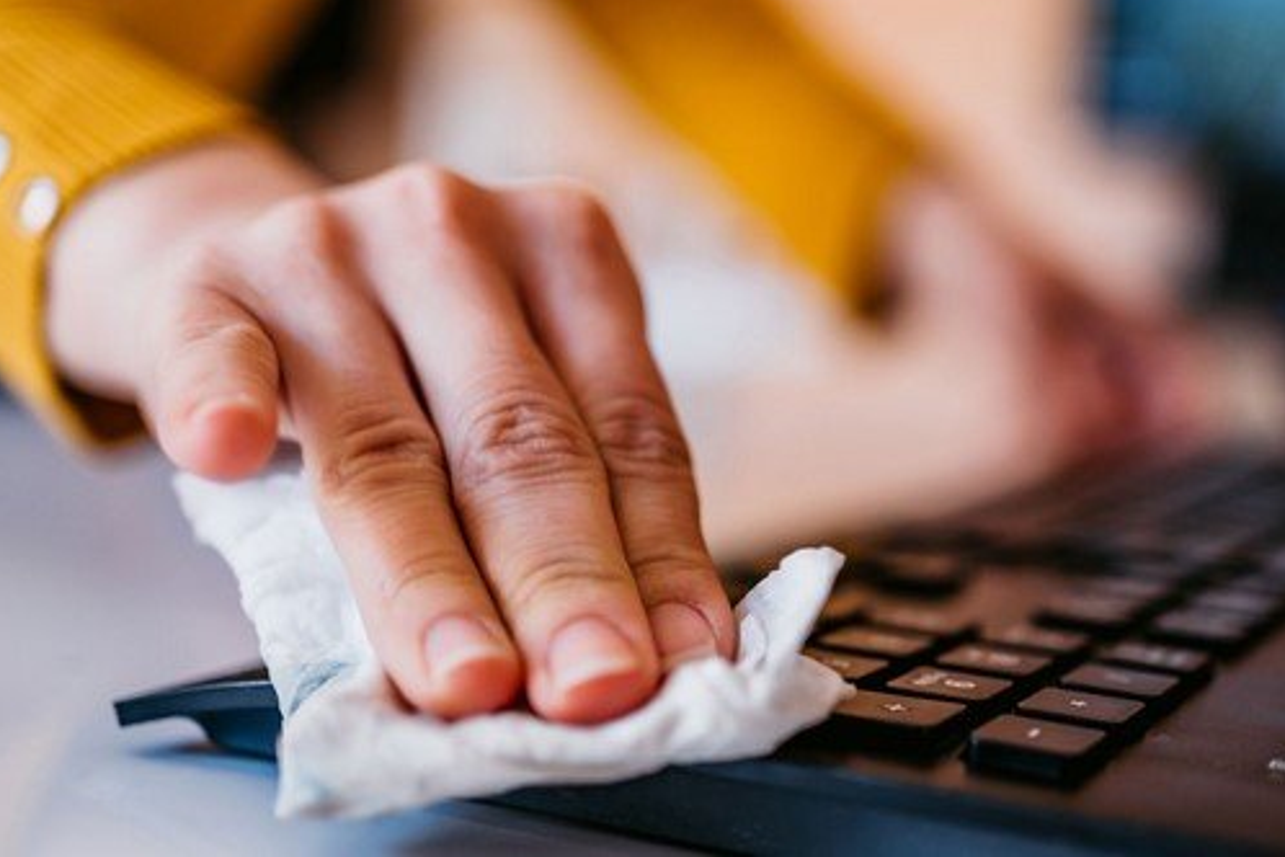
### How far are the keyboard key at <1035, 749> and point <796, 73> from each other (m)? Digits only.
0.627

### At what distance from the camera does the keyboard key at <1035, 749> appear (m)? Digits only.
0.396

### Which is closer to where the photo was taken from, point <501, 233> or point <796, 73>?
point <501, 233>

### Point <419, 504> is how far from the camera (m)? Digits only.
0.435

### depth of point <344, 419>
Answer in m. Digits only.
0.449

